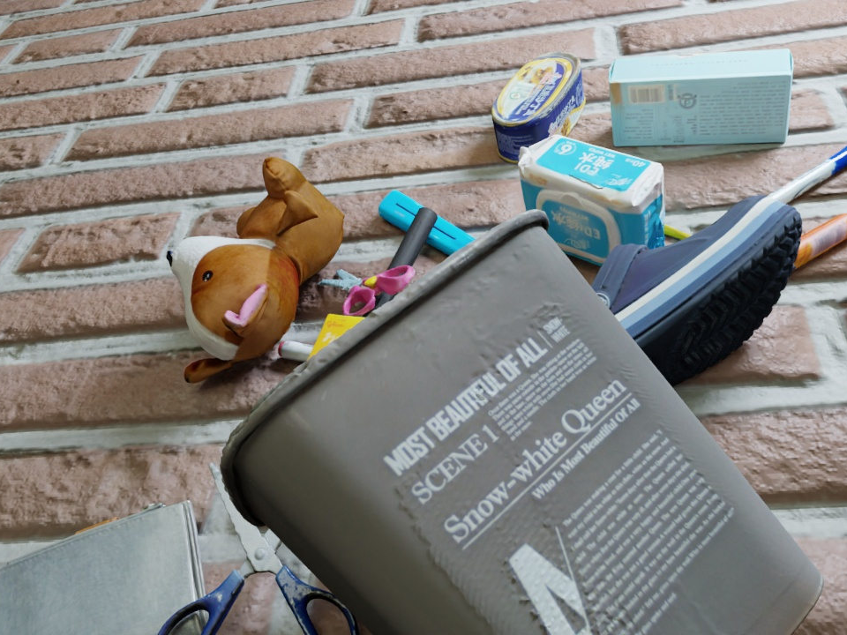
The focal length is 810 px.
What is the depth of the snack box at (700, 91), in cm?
79.8
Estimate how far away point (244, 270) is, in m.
0.628
